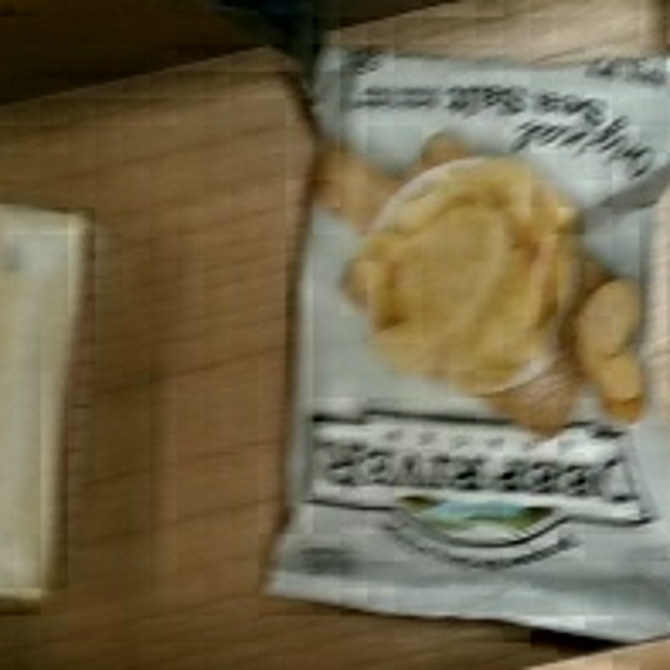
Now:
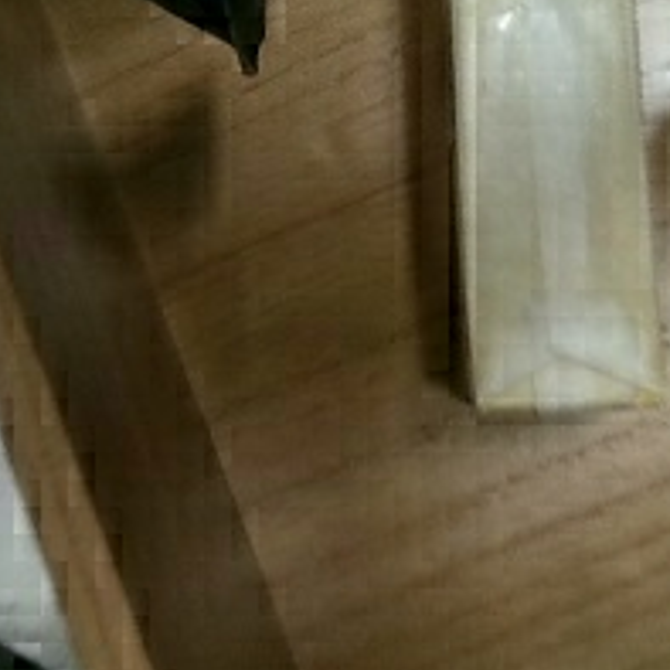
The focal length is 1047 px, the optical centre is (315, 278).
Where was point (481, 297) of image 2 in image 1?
out of view
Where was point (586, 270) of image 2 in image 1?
[11, 519]
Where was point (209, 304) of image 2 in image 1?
out of view
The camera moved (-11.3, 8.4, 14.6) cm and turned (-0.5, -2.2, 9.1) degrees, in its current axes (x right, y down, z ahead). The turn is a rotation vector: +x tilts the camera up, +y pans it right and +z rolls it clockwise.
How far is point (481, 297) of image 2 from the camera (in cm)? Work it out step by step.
Same point in image 1: out of view, so can't triangulate
Depth by eye ≈ 17.7 cm
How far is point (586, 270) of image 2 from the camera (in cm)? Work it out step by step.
Same point in image 1: (11, 519)
Lens distortion: small
Corrected for the turn = (11, 519) rotated by (0.5, 2.2, -9.1) degrees = (95, 548)
Disparity in x = 95 - 586 = -491 px
Pixels from centre = 95 - 315 = -220 px
Depth = (focal length · move right - pixels from centre · move ahead) / disparity = (1047 · (-11.3) - (-220) · 14.6) / (-491) = (-11831.1 - (-3212)) / (-491) = -8619.1 / (-491) = 17.6 cm
